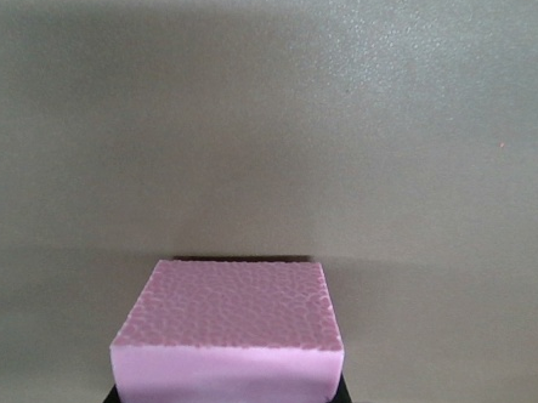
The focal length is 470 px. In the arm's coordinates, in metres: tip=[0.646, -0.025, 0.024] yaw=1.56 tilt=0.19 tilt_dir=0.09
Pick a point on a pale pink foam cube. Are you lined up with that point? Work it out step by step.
Pale pink foam cube: at (227, 351)
Spot straight below the gripper: (233, 378)
Offset right in the image ≈ 0.001 m
Offset up in the image ≈ 0.036 m
Image right, in the arm's axes = (cos(yaw), sin(yaw)) = (cos(1.56), sin(1.56)) = (0.011, 1.000)
Image up, in the arm's axes = (-sin(yaw), cos(yaw)) = (-1.000, 0.011)
Move = offset right × image right + offset up × image up = 0.001 × (0.011, 1.000) + 0.036 × (-1.000, 0.011) = (-0.036, 0.001) m
Target = tip + move = (0.646, -0.025) + (-0.036, 0.001) = (0.610, -0.024) m
Distance to move = √((-0.036)² + 0.001²) = 0.036 m
Lined up (within 0.02 m)? 0.036 ≥ 0.02, so no
